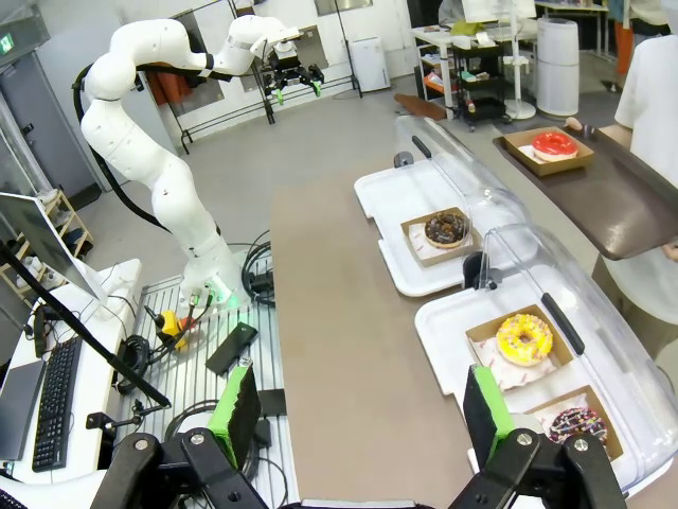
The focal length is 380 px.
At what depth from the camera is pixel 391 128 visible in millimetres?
3246

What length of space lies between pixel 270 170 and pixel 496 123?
1983 millimetres

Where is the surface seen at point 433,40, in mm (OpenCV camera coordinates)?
(795, -1880, 2808)

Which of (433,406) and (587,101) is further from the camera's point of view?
(587,101)

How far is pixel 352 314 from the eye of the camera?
74.0cm

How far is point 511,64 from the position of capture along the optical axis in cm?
276.3

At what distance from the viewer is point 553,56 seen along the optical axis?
250.6cm

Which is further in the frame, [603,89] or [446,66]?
[603,89]

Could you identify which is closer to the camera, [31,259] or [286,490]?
[286,490]

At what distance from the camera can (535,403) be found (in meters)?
0.51

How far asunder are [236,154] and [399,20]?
7.915ft

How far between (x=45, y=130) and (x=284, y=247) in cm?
456.1

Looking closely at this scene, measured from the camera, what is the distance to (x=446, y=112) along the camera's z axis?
3187mm

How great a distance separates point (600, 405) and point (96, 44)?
14.902ft

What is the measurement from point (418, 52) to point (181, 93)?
8.463ft

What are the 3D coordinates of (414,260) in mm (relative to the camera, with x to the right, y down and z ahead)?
(156, -7, 792)

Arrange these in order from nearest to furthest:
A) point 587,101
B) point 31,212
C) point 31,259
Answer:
point 31,212, point 31,259, point 587,101

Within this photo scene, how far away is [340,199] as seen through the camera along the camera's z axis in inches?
40.63

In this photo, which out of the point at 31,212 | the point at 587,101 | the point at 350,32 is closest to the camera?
the point at 31,212

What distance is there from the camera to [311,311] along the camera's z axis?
0.77 metres

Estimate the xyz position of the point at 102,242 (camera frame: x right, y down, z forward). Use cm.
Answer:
(-220.1, -19.6, 309.0)

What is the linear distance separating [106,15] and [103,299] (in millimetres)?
3591

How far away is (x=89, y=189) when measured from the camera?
158.87 inches
